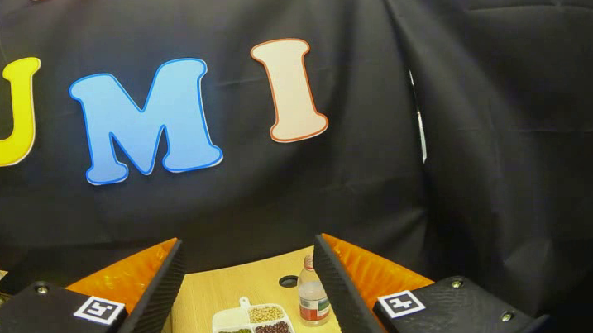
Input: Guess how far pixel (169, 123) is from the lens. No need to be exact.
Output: Somewhere near 549 millimetres.
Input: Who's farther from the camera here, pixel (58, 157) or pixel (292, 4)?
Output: Looks like pixel (292, 4).
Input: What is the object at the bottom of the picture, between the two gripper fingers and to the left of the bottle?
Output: A white divided tray of small bean-like items
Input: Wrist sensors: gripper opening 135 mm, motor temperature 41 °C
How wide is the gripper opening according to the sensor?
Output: The sensor reports a gripper opening of 135 mm.
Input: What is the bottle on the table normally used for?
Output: It is normally used for holding a drink or other liquid.
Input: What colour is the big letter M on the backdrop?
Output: Blue
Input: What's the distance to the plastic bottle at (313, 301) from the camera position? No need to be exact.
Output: Close to 412 millimetres.
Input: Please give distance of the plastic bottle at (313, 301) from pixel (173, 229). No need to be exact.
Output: Around 397 millimetres.
